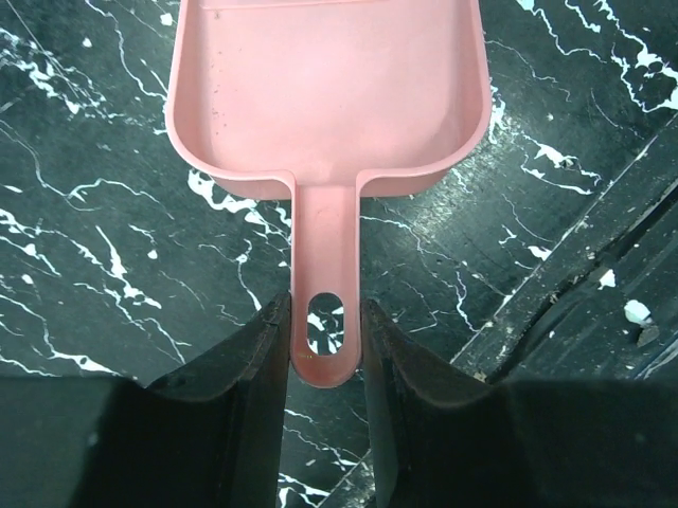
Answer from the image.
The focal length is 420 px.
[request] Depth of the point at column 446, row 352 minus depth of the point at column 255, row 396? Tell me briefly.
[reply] Around 7.6 in, I think.
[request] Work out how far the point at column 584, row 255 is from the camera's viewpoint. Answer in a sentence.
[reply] It's roughly 9.8 in from the lens.
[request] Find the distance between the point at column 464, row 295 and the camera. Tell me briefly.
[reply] 10.1 in, roughly.
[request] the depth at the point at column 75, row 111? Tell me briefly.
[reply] Approximately 9.5 in.
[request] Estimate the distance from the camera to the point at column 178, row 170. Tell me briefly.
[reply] Looks like 9.7 in.
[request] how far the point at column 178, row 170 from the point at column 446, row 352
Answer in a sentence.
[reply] My estimate is 7.9 in.
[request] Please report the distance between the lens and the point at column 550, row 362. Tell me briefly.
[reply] 10.5 in, roughly.
